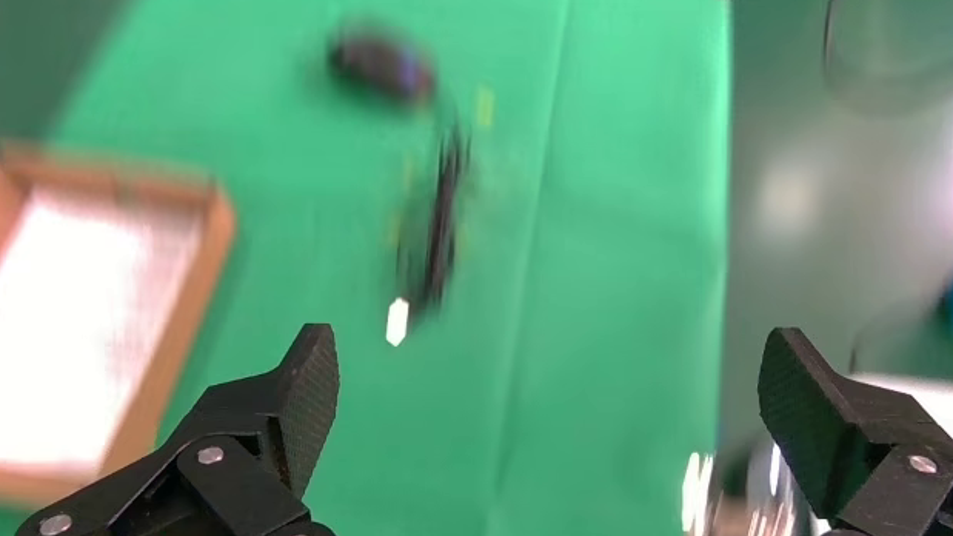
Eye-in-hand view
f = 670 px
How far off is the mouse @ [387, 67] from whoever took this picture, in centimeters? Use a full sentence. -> From the viewpoint of this photo, the mouse @ [387, 67] is 59.6 cm away.
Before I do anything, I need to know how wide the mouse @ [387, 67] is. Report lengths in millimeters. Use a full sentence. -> The width of the mouse @ [387, 67] is 49 mm.
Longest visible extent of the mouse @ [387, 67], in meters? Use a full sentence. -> Tip to tip, the mouse @ [387, 67] measures about 0.097 m.
